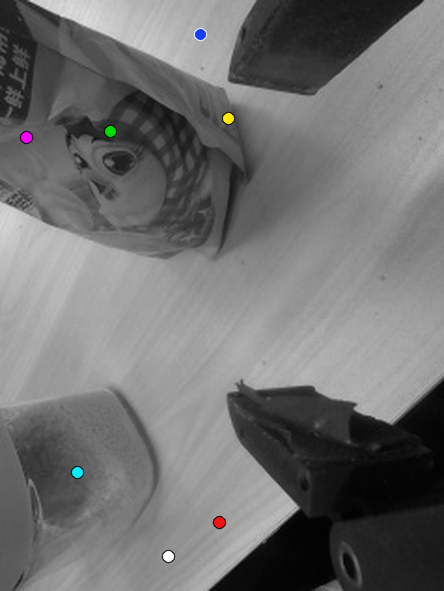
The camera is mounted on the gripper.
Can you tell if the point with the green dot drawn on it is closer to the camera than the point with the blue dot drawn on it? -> yes
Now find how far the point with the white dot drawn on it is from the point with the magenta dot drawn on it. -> 21.4 centimetres
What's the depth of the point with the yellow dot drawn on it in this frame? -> 17.6 centimetres
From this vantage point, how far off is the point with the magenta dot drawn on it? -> 11.5 centimetres
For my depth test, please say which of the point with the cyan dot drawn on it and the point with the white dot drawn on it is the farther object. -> the point with the white dot drawn on it
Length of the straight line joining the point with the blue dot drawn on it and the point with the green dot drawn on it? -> 13.7 centimetres
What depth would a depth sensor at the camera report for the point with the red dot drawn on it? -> 19.8 centimetres
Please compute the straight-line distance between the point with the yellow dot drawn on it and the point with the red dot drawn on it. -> 18.8 centimetres
